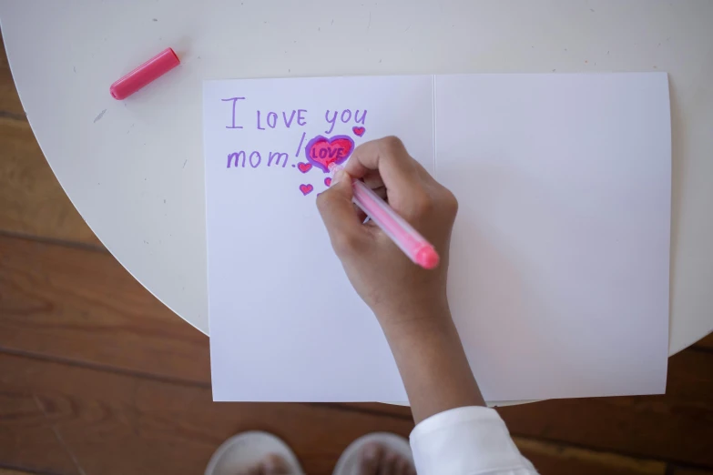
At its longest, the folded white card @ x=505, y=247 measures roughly 31.5 centimetres.
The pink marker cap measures 1.3 centimetres across.
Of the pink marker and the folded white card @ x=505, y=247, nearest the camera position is the pink marker.
